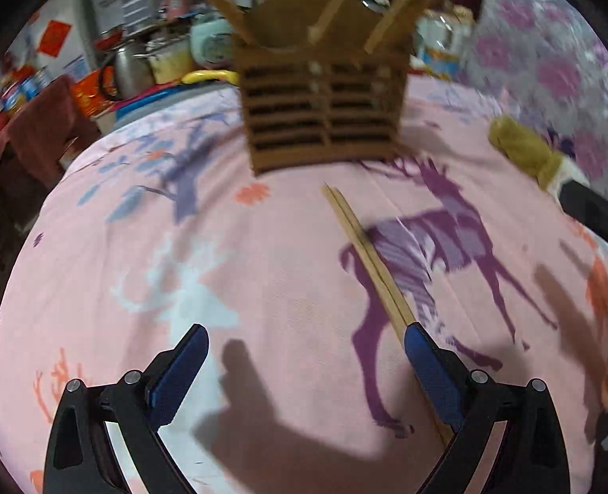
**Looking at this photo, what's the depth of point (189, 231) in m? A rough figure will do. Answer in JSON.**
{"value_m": 0.17}

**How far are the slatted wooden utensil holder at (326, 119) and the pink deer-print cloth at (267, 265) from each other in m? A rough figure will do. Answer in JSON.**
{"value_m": 0.13}

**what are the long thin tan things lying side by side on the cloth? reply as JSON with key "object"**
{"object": "chopsticks"}

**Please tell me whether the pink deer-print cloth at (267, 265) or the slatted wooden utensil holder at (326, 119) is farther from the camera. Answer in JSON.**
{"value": "slatted wooden utensil holder"}

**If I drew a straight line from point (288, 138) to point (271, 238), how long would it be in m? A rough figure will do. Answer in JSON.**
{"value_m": 0.09}

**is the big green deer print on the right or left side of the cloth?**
right, but it's purple

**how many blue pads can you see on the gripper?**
There are two blue pads on the gripper.

